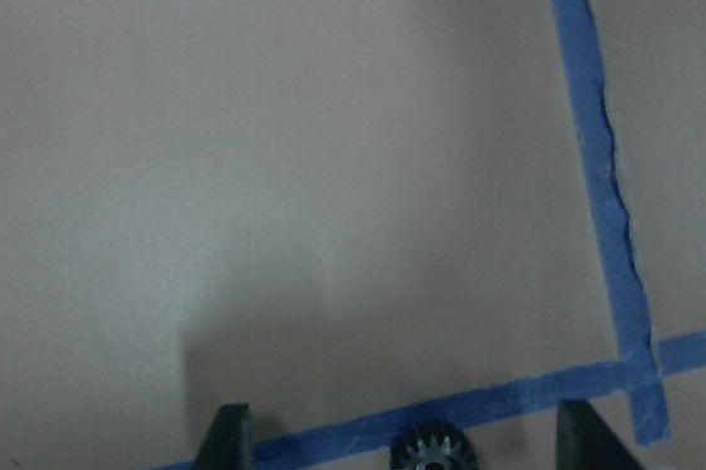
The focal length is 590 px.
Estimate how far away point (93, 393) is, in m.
0.150
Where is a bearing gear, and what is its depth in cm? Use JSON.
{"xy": [432, 461], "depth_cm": 15.1}
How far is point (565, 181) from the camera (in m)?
0.150
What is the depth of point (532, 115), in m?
0.149
